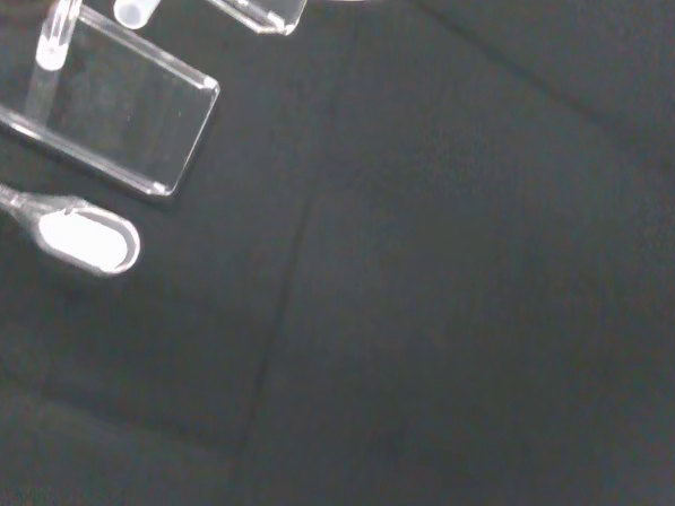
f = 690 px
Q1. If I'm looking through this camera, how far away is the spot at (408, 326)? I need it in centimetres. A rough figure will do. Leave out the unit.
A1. 52

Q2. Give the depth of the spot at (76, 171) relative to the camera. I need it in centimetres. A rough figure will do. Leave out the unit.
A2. 43

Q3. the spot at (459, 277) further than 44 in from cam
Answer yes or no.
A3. No.

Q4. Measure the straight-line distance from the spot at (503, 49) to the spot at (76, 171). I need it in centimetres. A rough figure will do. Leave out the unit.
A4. 42

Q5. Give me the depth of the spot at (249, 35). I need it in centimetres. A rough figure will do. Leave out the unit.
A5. 52

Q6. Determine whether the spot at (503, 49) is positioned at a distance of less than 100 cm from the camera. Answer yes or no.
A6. Yes.

